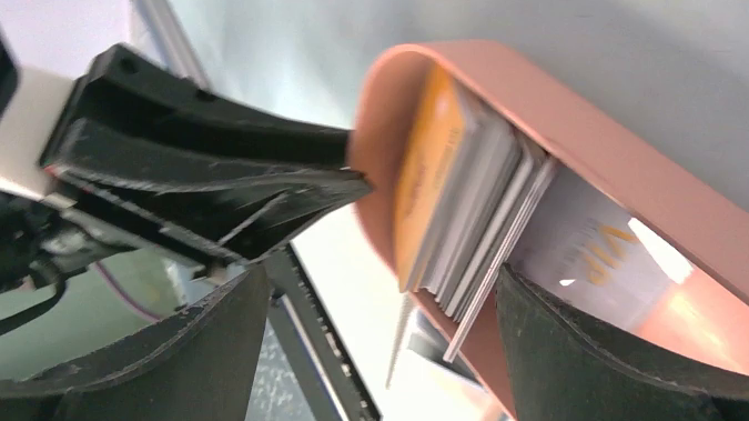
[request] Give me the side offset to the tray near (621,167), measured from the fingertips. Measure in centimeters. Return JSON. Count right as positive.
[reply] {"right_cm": 6.6}
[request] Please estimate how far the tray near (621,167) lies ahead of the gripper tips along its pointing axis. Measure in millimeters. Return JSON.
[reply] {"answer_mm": 13}
